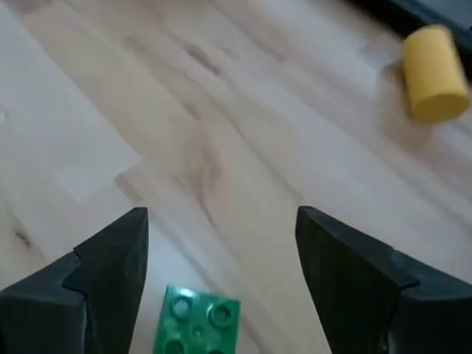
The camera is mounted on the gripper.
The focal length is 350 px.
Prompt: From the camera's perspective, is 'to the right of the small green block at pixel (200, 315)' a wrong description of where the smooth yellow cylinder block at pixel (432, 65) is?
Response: no

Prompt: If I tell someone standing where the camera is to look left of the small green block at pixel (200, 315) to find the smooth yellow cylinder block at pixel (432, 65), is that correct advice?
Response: no

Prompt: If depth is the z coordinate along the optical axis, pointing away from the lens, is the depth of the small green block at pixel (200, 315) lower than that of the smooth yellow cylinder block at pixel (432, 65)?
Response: yes

